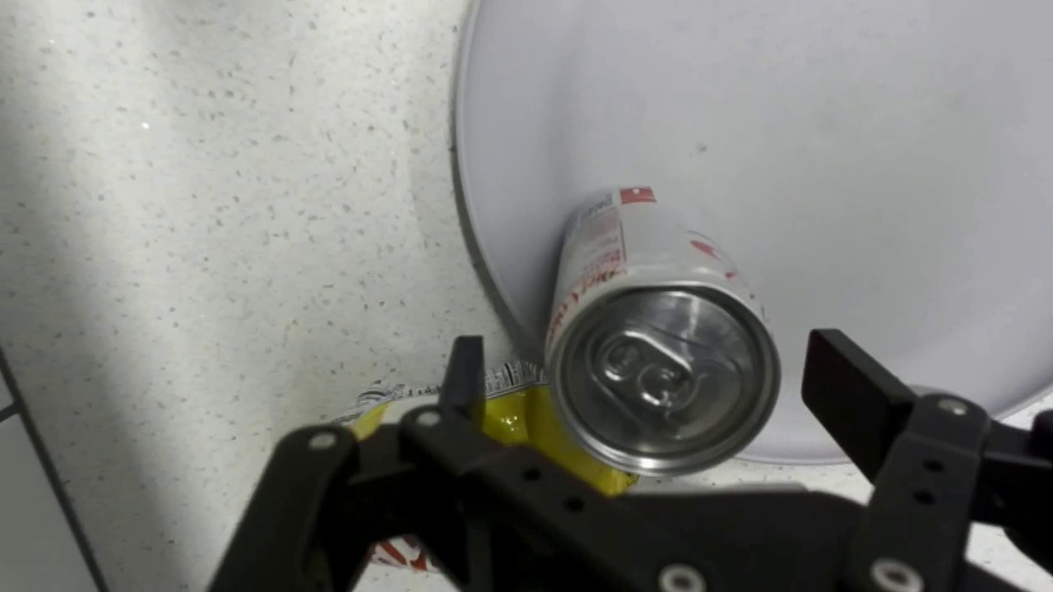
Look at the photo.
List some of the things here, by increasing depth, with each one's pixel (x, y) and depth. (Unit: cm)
1. white soda can: [661, 358]; 14.6 cm
2. gray plate: [880, 173]; 22.1 cm
3. yellow snack bag: [519, 408]; 23.8 cm

